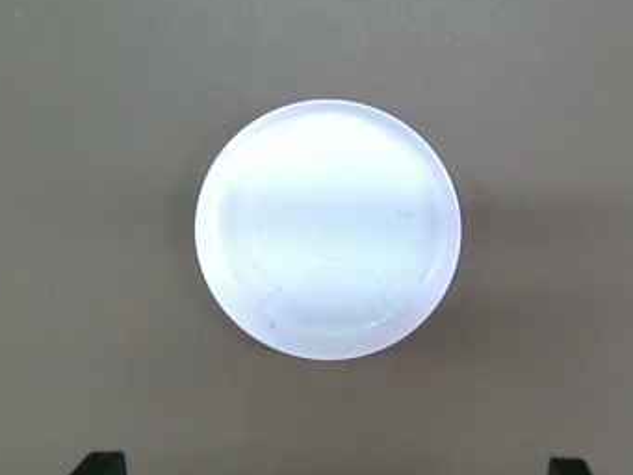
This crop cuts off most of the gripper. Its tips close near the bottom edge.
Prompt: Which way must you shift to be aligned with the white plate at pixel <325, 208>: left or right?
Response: left

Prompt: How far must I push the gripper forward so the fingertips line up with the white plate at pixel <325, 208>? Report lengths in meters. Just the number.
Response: 0.351

